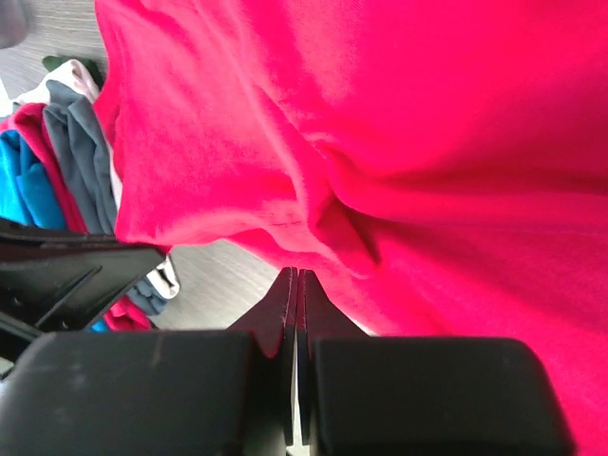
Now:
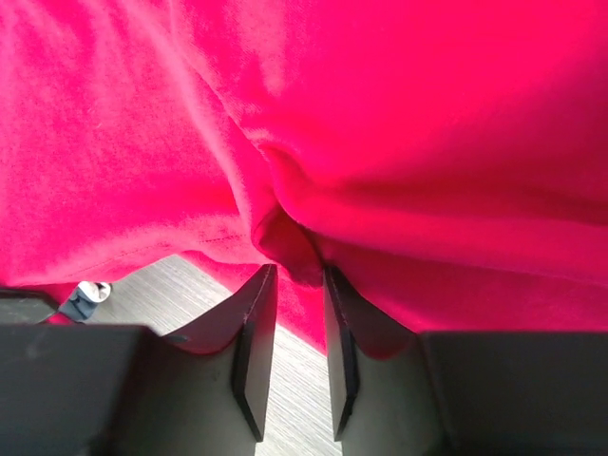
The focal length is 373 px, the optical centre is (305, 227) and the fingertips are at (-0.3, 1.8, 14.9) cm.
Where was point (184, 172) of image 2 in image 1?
[263, 164]
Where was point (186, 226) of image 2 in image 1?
[261, 207]
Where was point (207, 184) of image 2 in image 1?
[278, 175]
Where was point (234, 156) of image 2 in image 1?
[294, 155]
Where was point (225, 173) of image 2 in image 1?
[287, 168]
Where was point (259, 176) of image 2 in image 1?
[316, 170]
